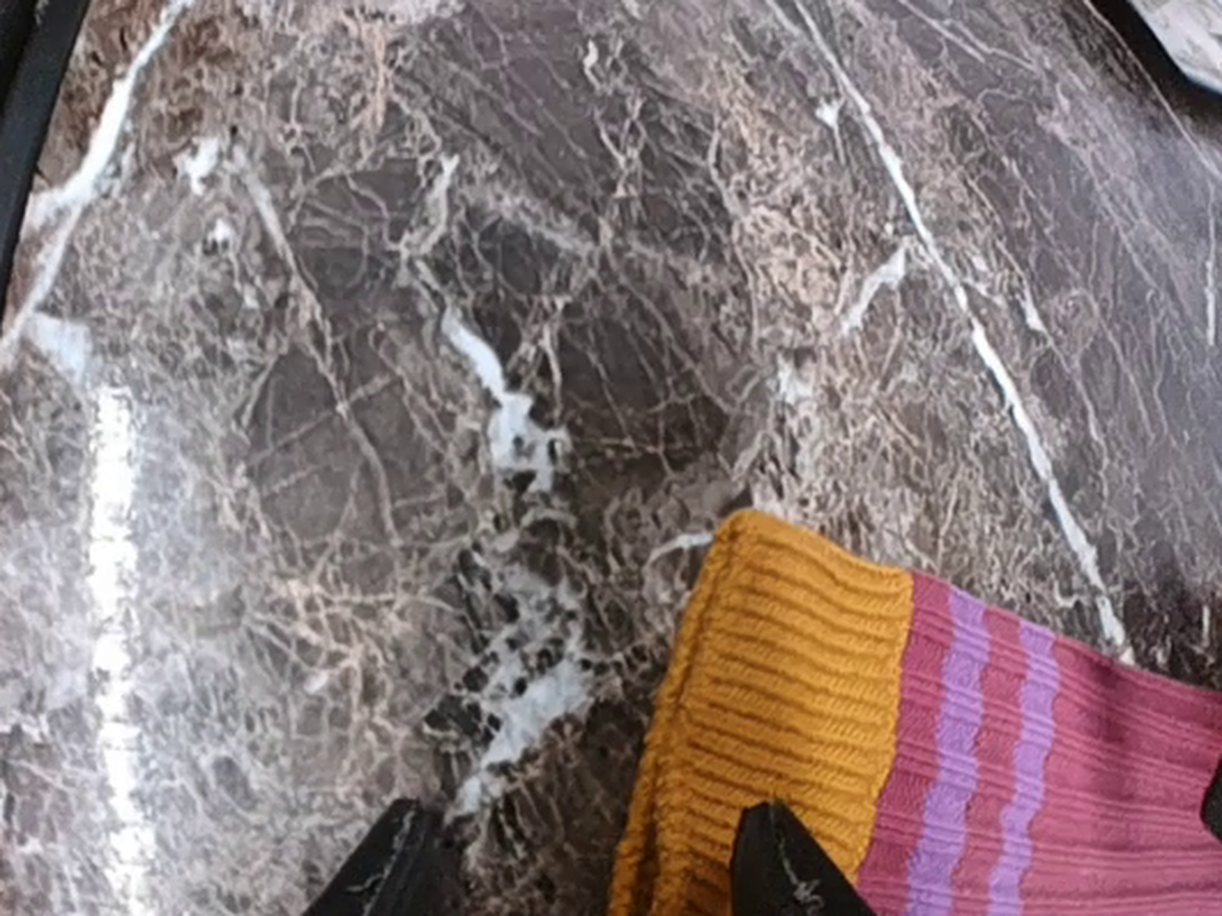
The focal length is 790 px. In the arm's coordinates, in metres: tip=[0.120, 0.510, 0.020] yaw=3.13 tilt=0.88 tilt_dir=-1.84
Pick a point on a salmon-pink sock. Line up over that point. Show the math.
Salmon-pink sock: at (1041, 852)
Spot straight below the gripper: (569, 832)
Gap right in the image ≈ 0.084 m
Gap up in the image ≈ -0.014 m
Image right, in the arm's axes = (cos(yaw), sin(yaw)) = (cos(3.13), sin(3.13)) = (-1.000, 0.012)
Image up, in the arm's axes = (-sin(yaw), cos(yaw)) = (-0.012, -1.000)
Move = gap right × image right + gap up × image up = 0.084 × (-1.000, 0.012) + (-0.014) × (-0.012, -1.000) = (-0.084, 0.015) m
Target = tip + move = (0.120, 0.510) + (-0.084, 0.015) = (0.036, 0.525) m
Length of the move = √((-0.084)² + 0.015²) = 0.085 m
Lined up to begin with (within 0.02 m)? 0.085 ≥ 0.02, so no
